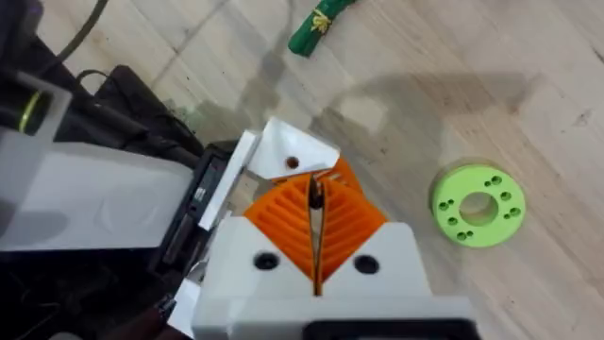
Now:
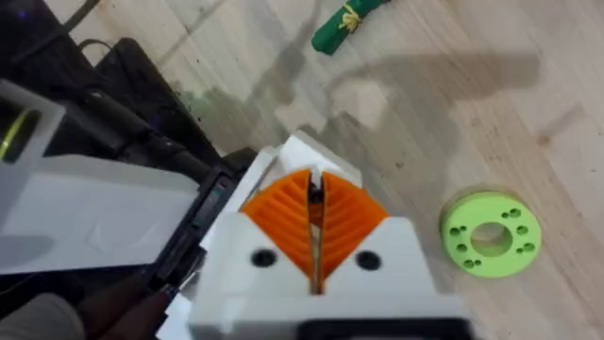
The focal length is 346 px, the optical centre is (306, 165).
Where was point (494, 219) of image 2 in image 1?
[479, 189]
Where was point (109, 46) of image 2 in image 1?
[106, 75]
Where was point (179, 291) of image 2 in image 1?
[186, 276]
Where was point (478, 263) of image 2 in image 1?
[470, 233]
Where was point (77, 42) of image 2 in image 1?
[75, 74]
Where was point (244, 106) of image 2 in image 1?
[234, 114]
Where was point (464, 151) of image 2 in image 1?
[442, 129]
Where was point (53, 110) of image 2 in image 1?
[62, 95]
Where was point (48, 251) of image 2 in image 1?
[64, 229]
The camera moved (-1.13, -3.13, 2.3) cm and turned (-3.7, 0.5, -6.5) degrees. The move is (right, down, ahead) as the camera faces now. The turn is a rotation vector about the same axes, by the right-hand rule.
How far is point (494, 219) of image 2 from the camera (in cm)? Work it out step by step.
Match in image 1: (479, 189)
Lens distortion: small
Corrected for the turn = (479, 189) rotated by (3.7, -0.5, 6.5) degrees = (472, 186)
Disparity in y = 186 - 219 = -33 px
Pixels from centre = 186 - 165 = 21 px
Depth = (focal length * move down - pixels from centre * move ahead) / disparity = (346 * (-3.13) - 21 * 2.3) / (-33) = (-1082.98 - 48.3) / (-33) = -1131.28 / (-33) = 34.3 cm
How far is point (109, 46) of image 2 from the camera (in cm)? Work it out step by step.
Match in image 1: (106, 75)
Lens distortion: small
Corrected for the turn = (106, 75) rotated by (3.7, -0.5, 6.5) degrees = (111, 27)
Disparity in y = 27 - 46 = -19 px
Pixels from centre = 27 - 165 = -138 px
Depth = (focal length * move down - pixels from centre * move ahead) / disparity = (346 * (-3.13) - (-138) * 2.3) / (-19) = (-1082.98 - (-317.4)) / (-19) = -765.58 / (-19) = 40.3 cm
